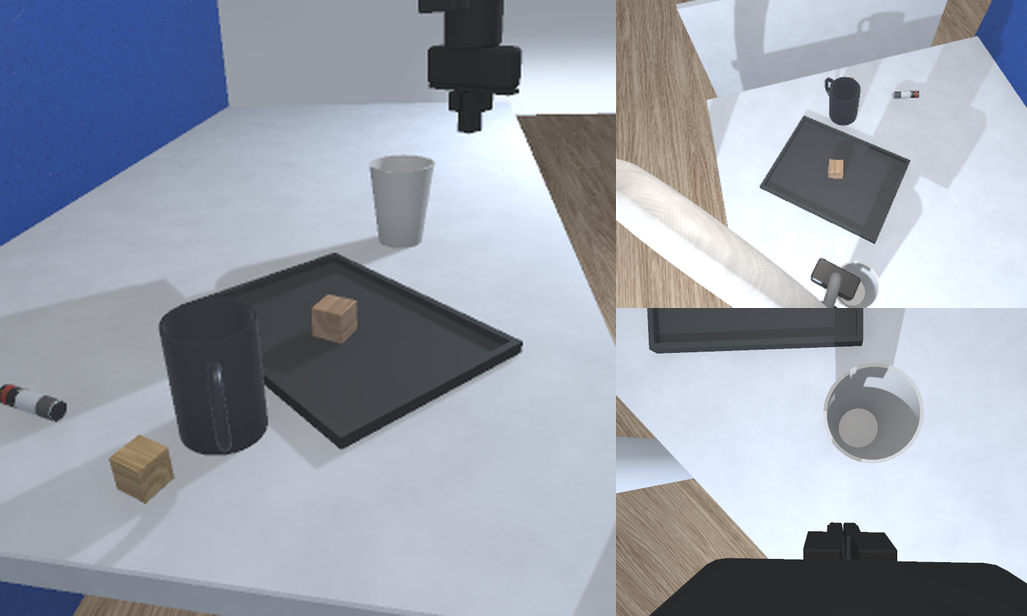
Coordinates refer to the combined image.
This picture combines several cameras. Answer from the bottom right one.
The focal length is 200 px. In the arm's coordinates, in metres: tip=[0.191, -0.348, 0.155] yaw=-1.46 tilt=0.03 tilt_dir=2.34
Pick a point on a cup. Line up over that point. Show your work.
Cup: at (873, 412)
Going straight down, the gripper lands at: (838, 497)
Offset right in the picture: about 0.044 m
Offset up in the picture: about 0.113 m
Picture right, in the arm's axes = (cos(yaw), sin(yaw)) = (cos(-1.46), sin(-1.46)) = (0.111, -0.994)
Picture up, in the arm's axes = (-sin(yaw), cos(yaw)) = (0.994, 0.111)
Move = offset right * picture right + offset up * picture up = 0.044 * (0.111, -0.994) + 0.113 * (0.994, 0.111) = (0.117, -0.031) m
Goal = tip + move = (0.191, -0.348) + (0.117, -0.031) = (0.308, -0.379) m
Length of the move = sqrt(0.117^2 + (-0.031)^2) = 0.121 m
Already lined up (within 0.02 m)? 0.121 >= 0.02, so no
